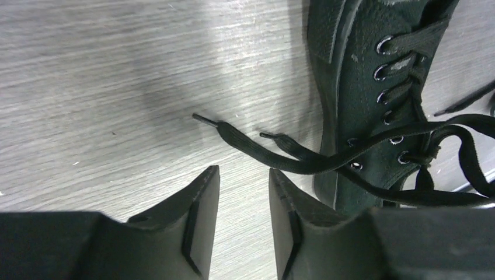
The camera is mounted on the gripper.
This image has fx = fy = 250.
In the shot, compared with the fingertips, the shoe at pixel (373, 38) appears higher.
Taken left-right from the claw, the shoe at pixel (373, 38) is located 6cm right.
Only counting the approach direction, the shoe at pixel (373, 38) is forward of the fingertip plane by 3cm.
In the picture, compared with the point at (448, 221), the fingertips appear higher.
